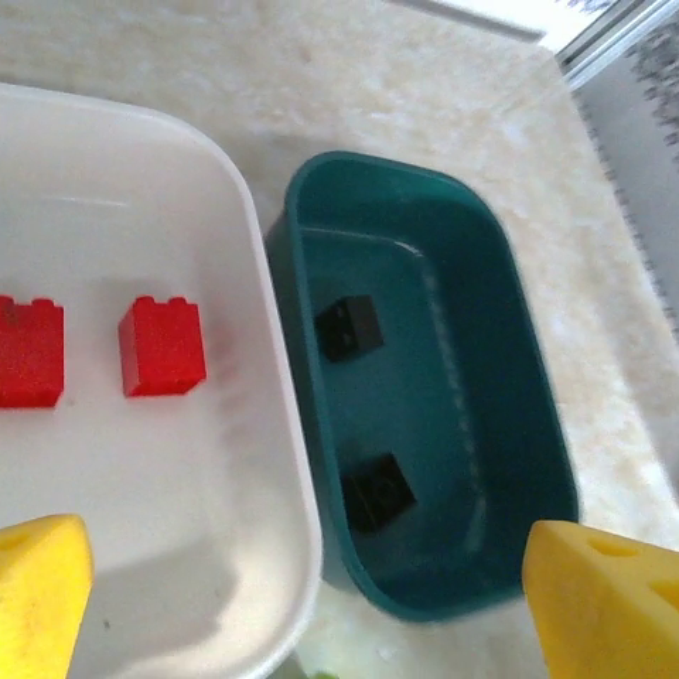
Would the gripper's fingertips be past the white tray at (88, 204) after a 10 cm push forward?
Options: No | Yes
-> No
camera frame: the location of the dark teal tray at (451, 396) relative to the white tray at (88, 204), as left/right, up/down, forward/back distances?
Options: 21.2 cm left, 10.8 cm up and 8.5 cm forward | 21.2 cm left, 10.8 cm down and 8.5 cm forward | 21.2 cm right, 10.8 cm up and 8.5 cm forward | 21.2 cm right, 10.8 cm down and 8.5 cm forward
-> 21.2 cm right, 10.8 cm down and 8.5 cm forward
